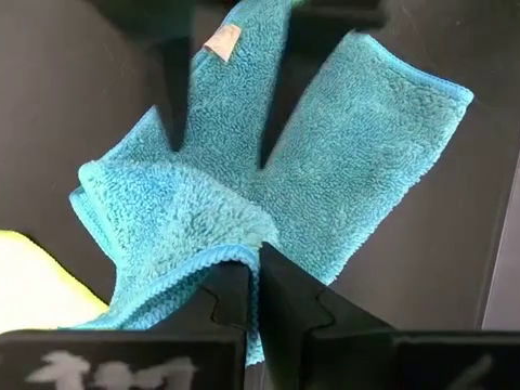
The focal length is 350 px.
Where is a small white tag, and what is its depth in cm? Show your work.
Position in the image: (221, 42)
Edge pixels: (215, 53), (235, 25)
Size in pixels = sqrt((235 - 215)^2 + (53 - 25)^2) = 34 px
Actual size: about 2.0 cm
Distance from the camera = focal length * actual size / size in pixels = 350 * 2.0 / 34 = 20.6 cm
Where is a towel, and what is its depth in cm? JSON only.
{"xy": [14, 293], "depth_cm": 21.2}
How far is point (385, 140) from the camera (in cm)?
19.4
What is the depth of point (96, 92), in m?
0.226
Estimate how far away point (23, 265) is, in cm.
21.3
